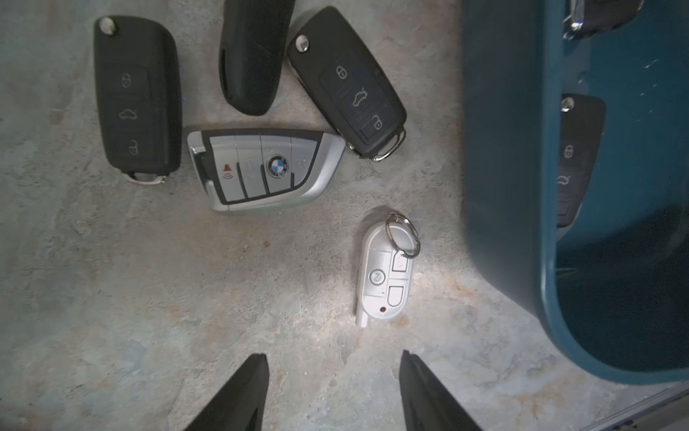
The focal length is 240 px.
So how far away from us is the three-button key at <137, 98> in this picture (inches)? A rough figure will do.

4 inches

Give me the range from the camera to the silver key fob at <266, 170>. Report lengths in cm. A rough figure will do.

12 centimetres

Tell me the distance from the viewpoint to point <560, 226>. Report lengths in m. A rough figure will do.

0.14 metres

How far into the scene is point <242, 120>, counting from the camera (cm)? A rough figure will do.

13 centimetres

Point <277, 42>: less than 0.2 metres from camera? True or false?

true

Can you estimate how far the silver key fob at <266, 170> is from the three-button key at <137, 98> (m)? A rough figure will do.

0.06 metres

